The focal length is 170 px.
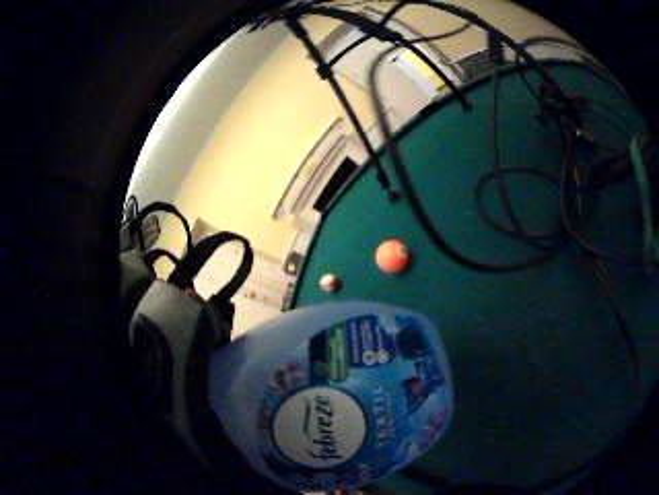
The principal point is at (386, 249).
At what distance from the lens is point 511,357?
11.7cm

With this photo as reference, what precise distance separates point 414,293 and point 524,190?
0.783 feet

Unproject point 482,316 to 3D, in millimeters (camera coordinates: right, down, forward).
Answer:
(114, 79, 168)

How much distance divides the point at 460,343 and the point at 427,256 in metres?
0.156

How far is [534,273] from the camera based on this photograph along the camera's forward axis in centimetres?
13.9

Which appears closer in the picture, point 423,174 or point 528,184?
point 528,184

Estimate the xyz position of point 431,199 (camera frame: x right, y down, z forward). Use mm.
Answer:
(99, -112, 354)

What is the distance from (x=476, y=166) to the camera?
28.5cm

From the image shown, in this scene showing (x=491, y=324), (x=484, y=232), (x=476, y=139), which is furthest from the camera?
(x=476, y=139)

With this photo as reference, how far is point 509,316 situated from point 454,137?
496 mm

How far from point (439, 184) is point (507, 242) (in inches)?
8.85

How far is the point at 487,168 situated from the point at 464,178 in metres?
0.053

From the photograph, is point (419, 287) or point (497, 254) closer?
point (497, 254)

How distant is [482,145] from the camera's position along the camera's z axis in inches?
11.63

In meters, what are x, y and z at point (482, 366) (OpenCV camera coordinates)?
(0.106, 0.128, 0.136)

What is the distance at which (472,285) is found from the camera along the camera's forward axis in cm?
19.9

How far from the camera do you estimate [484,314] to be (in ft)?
0.549

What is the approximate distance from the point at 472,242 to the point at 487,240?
0.075 feet

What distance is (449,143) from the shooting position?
40.8 centimetres

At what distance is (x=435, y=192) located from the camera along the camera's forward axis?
353 millimetres

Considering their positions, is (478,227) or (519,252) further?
(478,227)

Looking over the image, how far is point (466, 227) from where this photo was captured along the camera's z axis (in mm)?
246

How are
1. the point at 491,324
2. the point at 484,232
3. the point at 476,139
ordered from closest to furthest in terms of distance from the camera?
the point at 491,324, the point at 484,232, the point at 476,139
